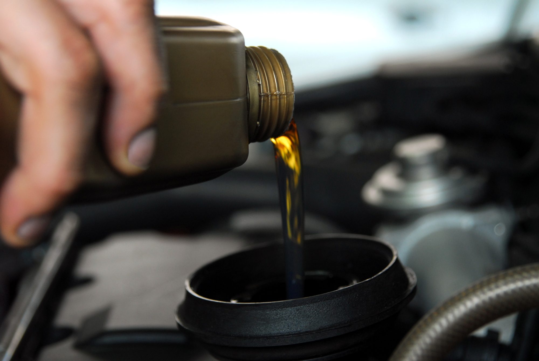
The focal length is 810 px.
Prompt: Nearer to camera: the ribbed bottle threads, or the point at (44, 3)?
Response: the point at (44, 3)

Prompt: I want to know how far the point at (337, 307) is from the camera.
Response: 13.7 inches

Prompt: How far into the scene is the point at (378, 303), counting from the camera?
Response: 14.0 inches

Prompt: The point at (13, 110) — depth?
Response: 10.8 inches

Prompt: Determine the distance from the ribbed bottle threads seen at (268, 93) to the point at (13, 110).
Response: 4.1 inches

